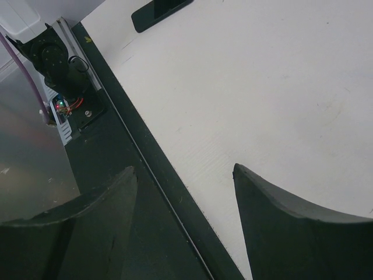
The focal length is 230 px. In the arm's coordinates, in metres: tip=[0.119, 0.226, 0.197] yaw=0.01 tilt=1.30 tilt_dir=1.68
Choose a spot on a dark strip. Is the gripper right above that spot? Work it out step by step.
Dark strip: at (153, 154)
Where the gripper would land: (230, 206)
Error right in the image ≈ -0.125 m
Error up in the image ≈ 0.090 m
Image right, in the arm's axes = (cos(yaw), sin(yaw)) = (cos(0.01), sin(0.01)) = (1.000, 0.010)
Image up, in the arm's axes = (-sin(yaw), cos(yaw)) = (-0.010, 1.000)
Move = error right * image right + error up * image up = -0.125 * (1.000, 0.010) + 0.090 * (-0.010, 1.000) = (-0.126, 0.089) m
Goal = tip + move = (0.119, 0.226) + (-0.126, 0.089) = (-0.007, 0.315) m
Length of the move = sqrt((-0.126)^2 + 0.089^2) = 0.154 m
Lined up (within 0.02 m)? 0.154 >= 0.02, so no
